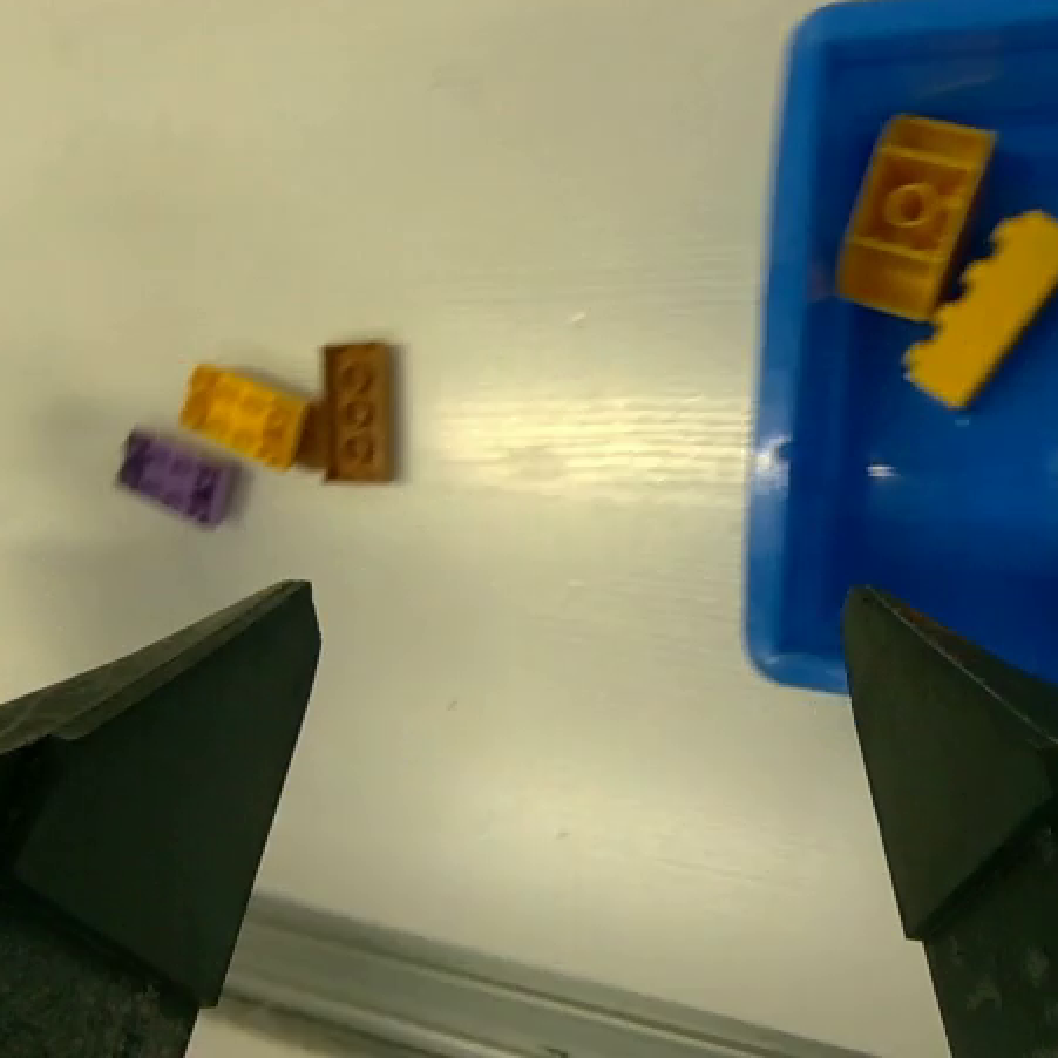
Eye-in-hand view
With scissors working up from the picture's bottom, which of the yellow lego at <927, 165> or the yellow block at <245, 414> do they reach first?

The yellow block.

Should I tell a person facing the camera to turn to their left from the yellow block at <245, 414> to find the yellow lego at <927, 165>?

Yes.

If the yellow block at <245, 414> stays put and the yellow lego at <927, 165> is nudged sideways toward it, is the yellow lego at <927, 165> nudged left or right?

Left.

